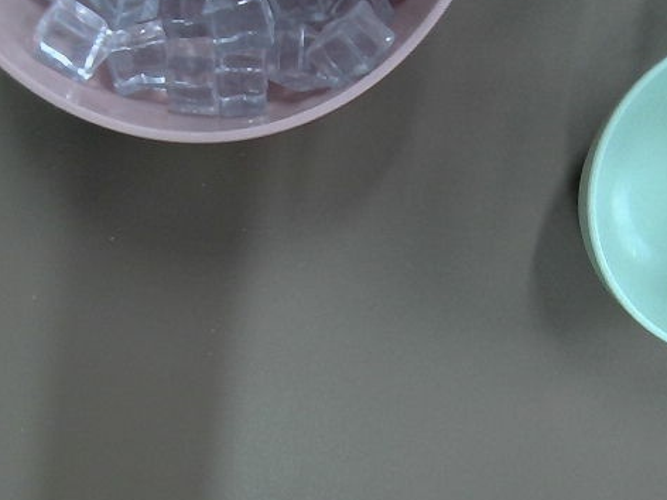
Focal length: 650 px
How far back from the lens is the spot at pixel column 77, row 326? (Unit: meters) About 0.320 m
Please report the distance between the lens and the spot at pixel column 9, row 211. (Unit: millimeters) About 316 mm
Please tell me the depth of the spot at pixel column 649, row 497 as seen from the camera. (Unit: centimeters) About 33.0 cm
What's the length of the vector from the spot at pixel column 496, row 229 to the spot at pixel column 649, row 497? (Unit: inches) About 6.2 in
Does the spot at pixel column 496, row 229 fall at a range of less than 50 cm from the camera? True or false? True
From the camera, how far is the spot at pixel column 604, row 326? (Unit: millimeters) About 325 mm
